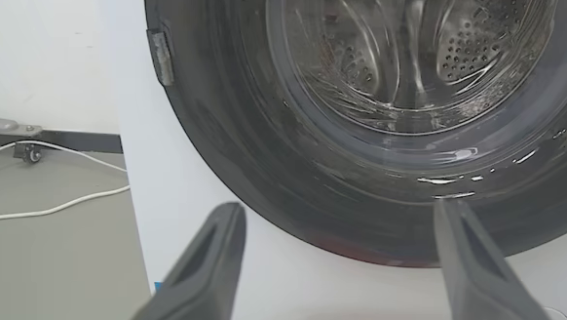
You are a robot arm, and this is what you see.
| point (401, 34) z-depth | 0.481 meters |
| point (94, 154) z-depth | 1.277 meters |
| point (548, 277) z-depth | 0.538 meters |
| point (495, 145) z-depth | 0.485 meters |
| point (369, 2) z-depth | 0.469 meters |
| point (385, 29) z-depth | 0.481 meters |
